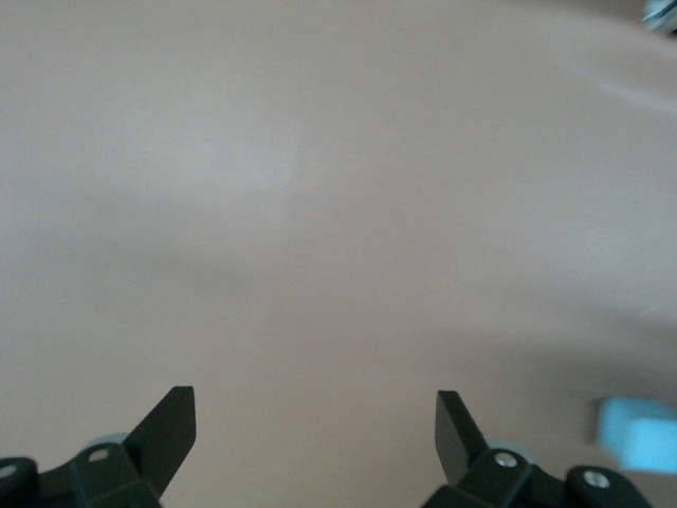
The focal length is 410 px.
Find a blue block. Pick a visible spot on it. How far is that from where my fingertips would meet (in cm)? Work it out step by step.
Where the fingertips would meet: at (316, 413), depth ≈ 16.4 cm
Blue block: at (638, 434), depth ≈ 47.3 cm
Ahead = object depth − fingertip depth = 47.3 − 16.4 = 30.9 cm
Right of the fingertips ≈ 35.5 cm
Down from the fingertips ≈ 14.2 cm
Total distance = √(ahead² + right² + down²) = √(30.9² + 35.5² + 14.2²) = 49.2 cm
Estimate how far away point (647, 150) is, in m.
0.495
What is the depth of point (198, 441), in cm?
60.7
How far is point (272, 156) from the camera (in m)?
0.562
